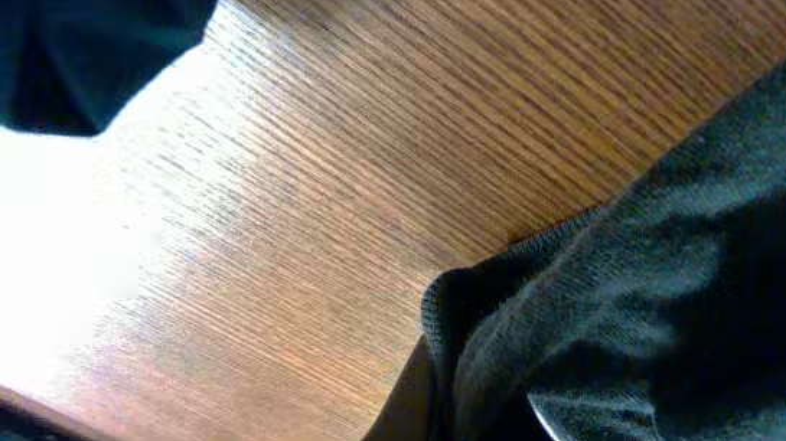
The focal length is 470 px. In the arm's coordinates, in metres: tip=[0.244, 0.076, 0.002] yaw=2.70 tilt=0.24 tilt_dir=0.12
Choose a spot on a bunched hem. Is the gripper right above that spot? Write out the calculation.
Bunched hem: at (577, 306)
Where the gripper would land: (468, 316)
Error right in the picture ~ 0.021 m
Error up in the picture ~ 0.013 m
Picture right, in the arm's axes = (cos(yaw), sin(yaw)) = (cos(2.70), sin(2.70)) = (-0.904, 0.427)
Picture up, in the arm's axes = (-sin(yaw), cos(yaw)) = (-0.427, -0.904)
Move = error right * picture right + error up * picture up = 0.021 * (-0.904, 0.427) + 0.013 * (-0.427, -0.904) = (-0.025, -0.003) m
Target = tip + move = (0.244, 0.076) + (-0.025, -0.003) = (0.219, 0.073) m
Length of the move = sqrt((-0.025)**2 + (-0.003)**2) = 0.025 m
Lined up (within 0.02 m)? 0.025 >= 0.02, so no
